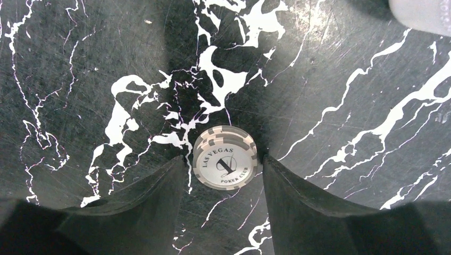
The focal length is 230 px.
1. Compute the lateral displacement of the white poker chip located at [224, 161] from the center of the fingertips. Report lengths in mm. A rough figure will do. Just the number. Count right as positive.
1
